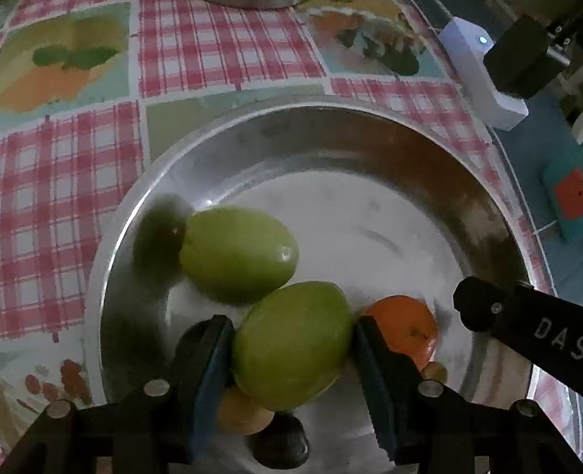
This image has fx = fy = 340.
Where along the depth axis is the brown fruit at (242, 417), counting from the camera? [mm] Somewhere near 122 millimetres.
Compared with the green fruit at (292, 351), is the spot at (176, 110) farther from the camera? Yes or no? yes
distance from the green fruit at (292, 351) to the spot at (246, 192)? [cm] Best guess: 9.4 centimetres.
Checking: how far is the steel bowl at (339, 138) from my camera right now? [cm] 17.7 centimetres, roughly.
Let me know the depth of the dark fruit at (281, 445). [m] Its depth is about 0.126 metres.
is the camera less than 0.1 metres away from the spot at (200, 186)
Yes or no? no
